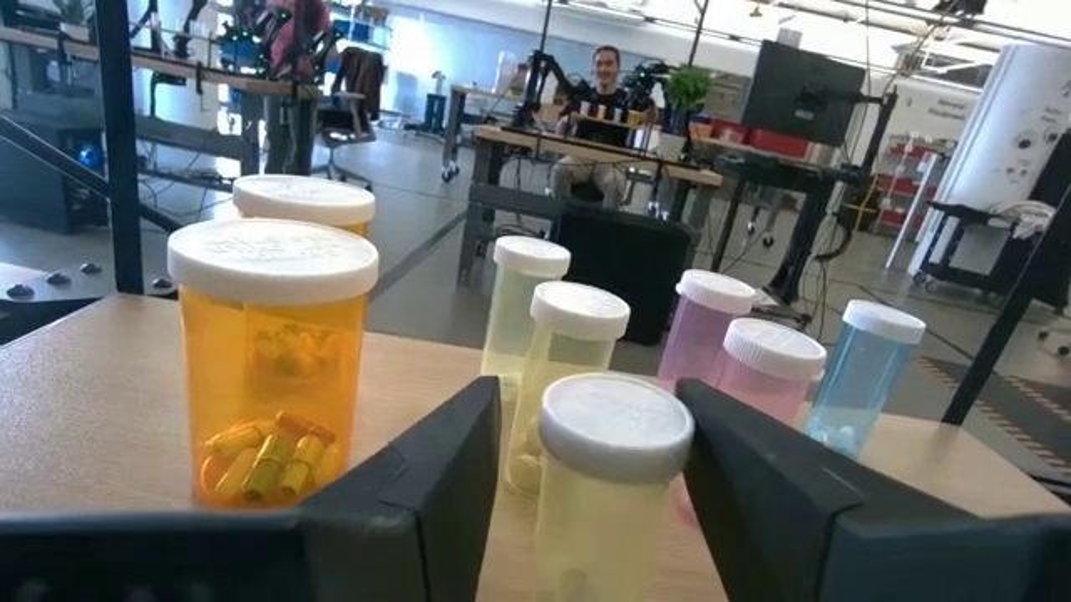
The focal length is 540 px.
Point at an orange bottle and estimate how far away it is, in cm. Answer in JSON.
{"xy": [273, 362], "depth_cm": 12.4}
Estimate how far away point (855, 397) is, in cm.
21.1
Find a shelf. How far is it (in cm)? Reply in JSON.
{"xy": [84, 402], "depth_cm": 16.5}
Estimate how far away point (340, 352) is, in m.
0.133
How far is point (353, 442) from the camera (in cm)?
17.4
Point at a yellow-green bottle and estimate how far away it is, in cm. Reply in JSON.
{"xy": [611, 485], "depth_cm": 8.9}
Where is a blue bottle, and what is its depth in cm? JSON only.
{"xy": [854, 377], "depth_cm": 20.9}
